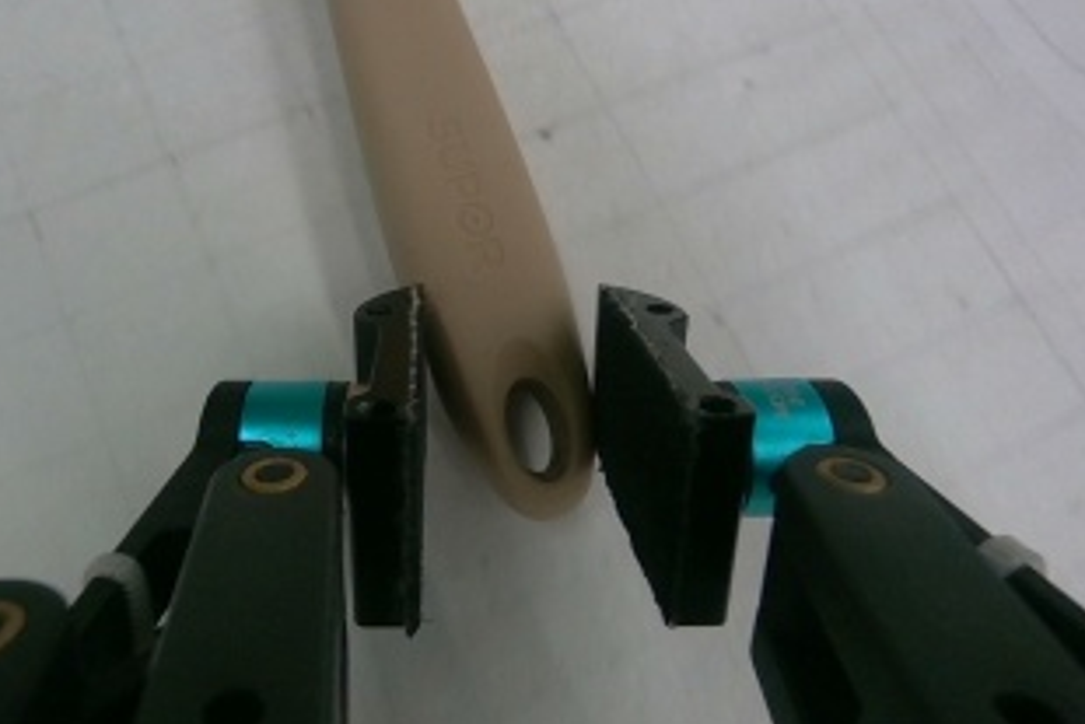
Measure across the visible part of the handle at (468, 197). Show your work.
Physical size ≈ 2.0 cm
Opposite edges: (384, 227), (526, 177)
Size in pixels = √((526 − 384)² + (227 − 177)²) = 151 px
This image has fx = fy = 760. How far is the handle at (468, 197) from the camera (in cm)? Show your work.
Distance = focal length × physical size ÷ size in pixels = 760 × 2.0 ÷ 151 = 10.1 cm
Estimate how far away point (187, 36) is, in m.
0.132
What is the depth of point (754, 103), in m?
0.132
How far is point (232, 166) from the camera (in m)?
0.126
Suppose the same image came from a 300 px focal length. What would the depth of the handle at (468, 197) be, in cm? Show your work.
Distance = focal length × physical size ÷ size in pixels = 300 × 2.0 ÷ 151 = 4.0 cm
